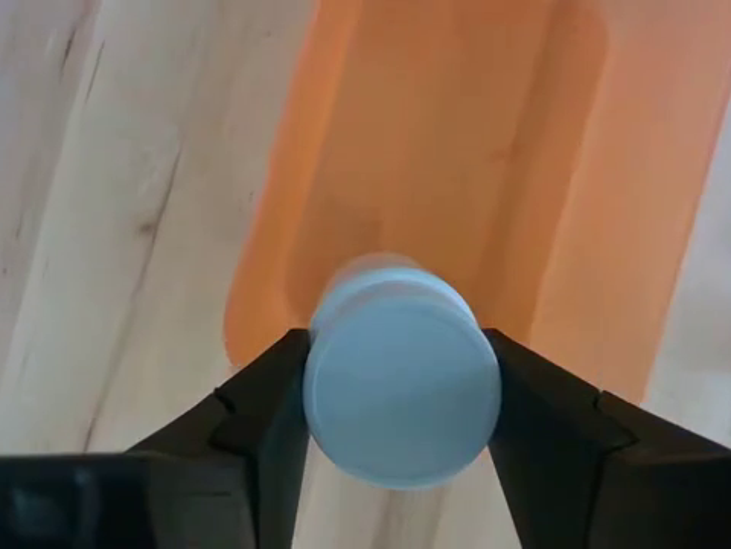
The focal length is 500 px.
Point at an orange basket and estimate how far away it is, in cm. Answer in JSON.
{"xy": [500, 130], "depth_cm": 21.1}
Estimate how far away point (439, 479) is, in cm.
9.2
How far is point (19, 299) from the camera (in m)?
0.20
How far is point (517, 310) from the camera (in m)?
0.22
